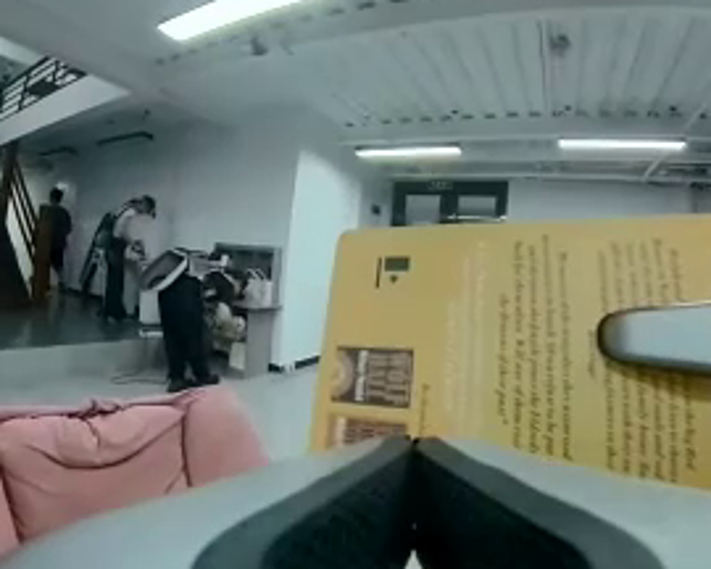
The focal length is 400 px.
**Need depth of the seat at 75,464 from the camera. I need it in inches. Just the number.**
25.1

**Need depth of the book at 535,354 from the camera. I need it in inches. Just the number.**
7.1

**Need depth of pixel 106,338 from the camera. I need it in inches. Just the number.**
140.6

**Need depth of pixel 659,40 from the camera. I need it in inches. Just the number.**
76.2

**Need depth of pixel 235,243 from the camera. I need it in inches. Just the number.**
167.6

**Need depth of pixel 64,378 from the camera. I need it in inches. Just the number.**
122.3

